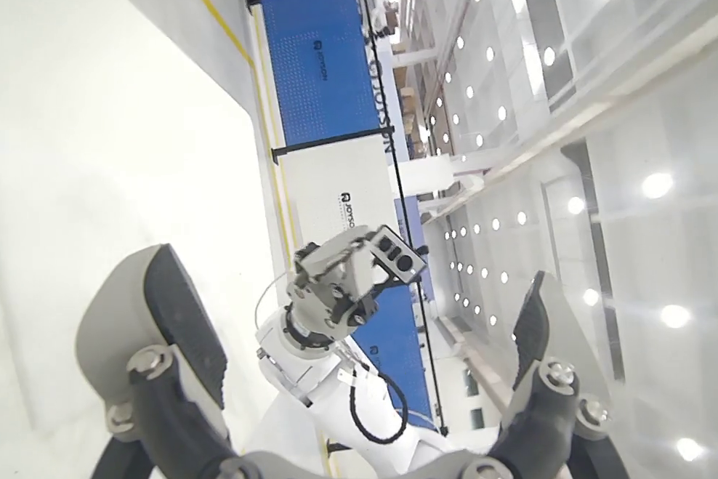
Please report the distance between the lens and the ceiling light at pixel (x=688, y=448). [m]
5.161 m
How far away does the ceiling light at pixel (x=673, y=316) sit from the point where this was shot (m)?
5.186 m
